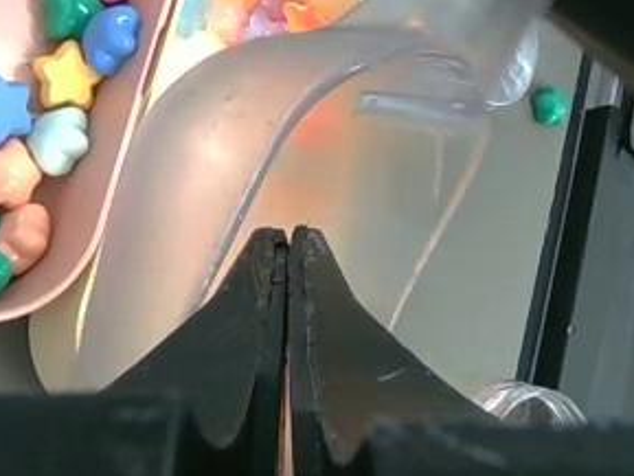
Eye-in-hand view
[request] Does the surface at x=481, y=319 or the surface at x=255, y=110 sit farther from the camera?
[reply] The surface at x=481, y=319.
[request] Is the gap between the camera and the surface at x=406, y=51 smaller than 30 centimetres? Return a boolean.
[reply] True
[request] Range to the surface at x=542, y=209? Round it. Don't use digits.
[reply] Fifty centimetres.
